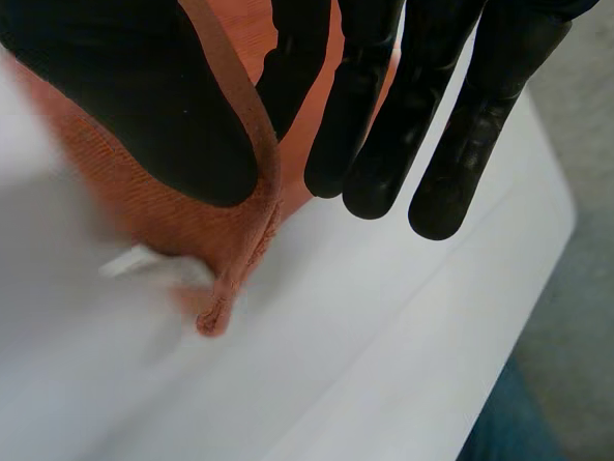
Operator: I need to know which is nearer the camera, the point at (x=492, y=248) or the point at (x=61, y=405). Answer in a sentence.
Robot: When the point at (x=492, y=248) and the point at (x=61, y=405) are compared by distance to the camera, the closer is the point at (x=61, y=405).
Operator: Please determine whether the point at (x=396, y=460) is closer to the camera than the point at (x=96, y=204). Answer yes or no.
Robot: no
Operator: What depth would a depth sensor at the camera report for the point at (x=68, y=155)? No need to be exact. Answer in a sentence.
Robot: From the lens, the point at (x=68, y=155) is about 19 centimeters away.
